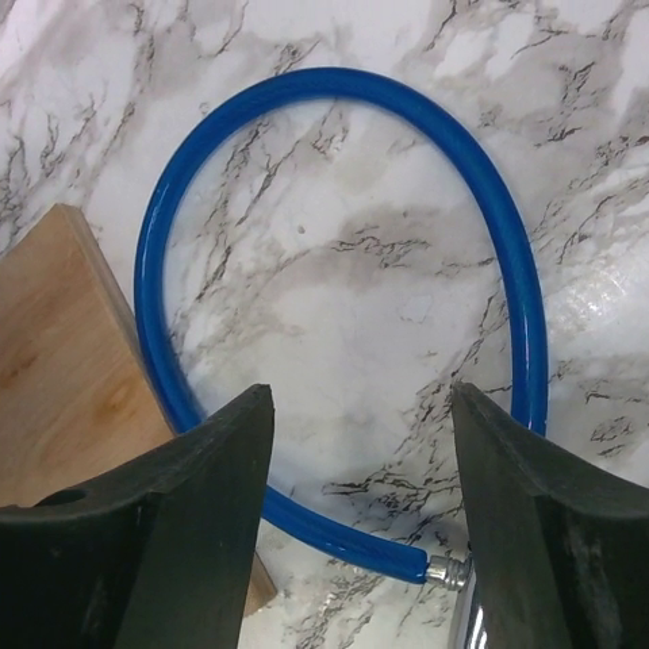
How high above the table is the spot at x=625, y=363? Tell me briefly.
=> It's 0 millimeters up.
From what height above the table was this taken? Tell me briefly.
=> It's 206 millimeters up.
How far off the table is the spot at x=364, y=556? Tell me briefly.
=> It's 20 millimeters up.
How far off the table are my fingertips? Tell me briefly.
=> The tips are 68 millimeters up.
